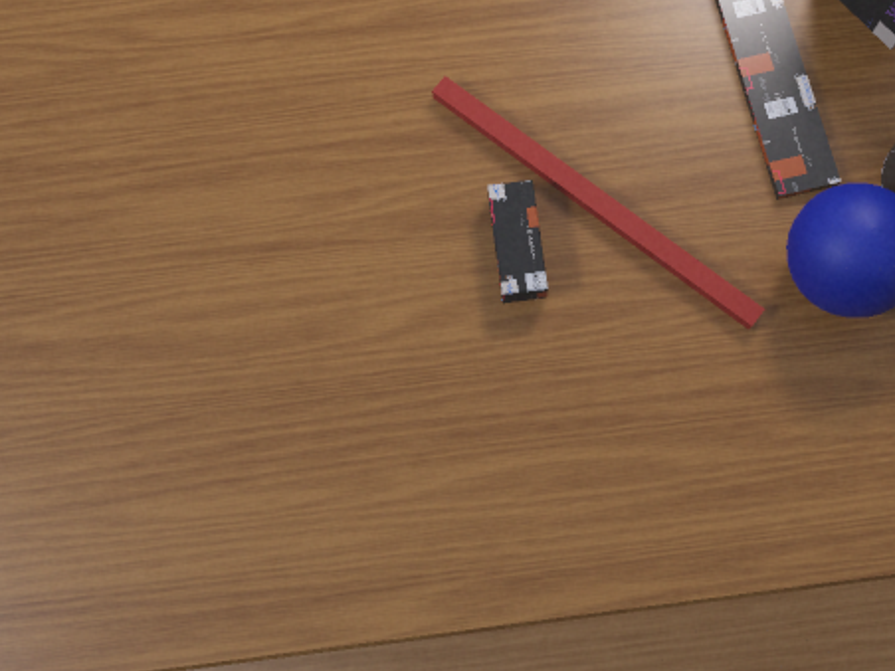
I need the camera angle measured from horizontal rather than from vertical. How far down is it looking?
78°.
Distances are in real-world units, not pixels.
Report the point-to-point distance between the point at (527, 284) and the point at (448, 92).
116 mm.
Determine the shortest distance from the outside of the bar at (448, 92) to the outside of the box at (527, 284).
9 mm.
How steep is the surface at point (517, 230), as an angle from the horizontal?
0°.
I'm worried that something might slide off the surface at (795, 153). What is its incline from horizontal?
0°.
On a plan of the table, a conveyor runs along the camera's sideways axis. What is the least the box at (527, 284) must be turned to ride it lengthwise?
83°.
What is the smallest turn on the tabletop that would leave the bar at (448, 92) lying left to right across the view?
39°.
